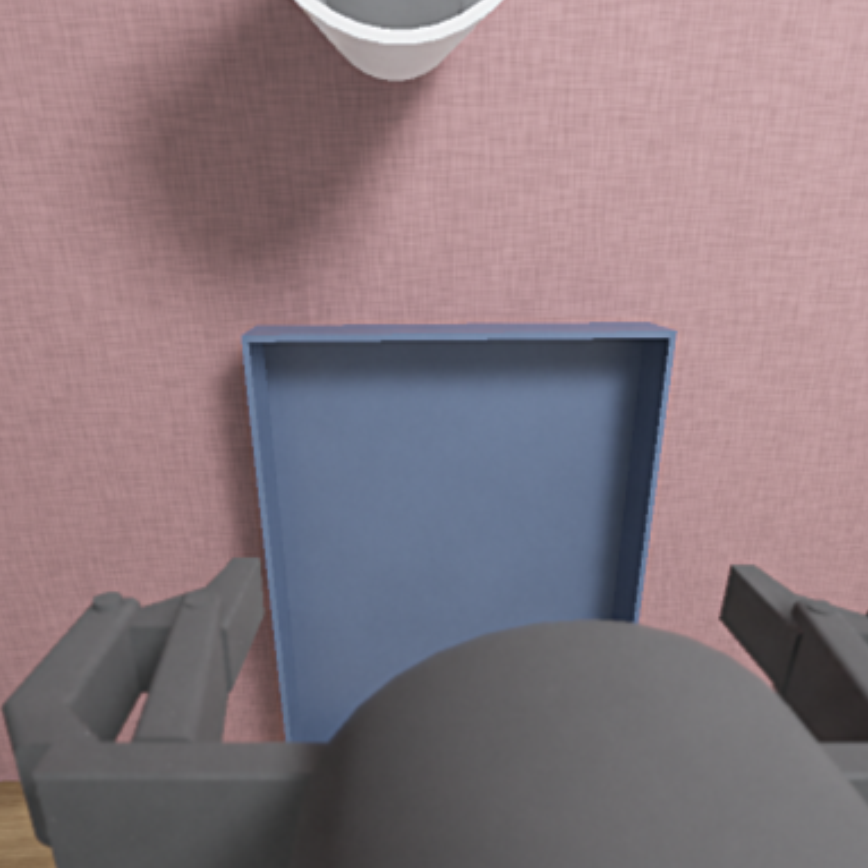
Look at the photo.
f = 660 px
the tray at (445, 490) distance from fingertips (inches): 9
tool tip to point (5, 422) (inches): 12
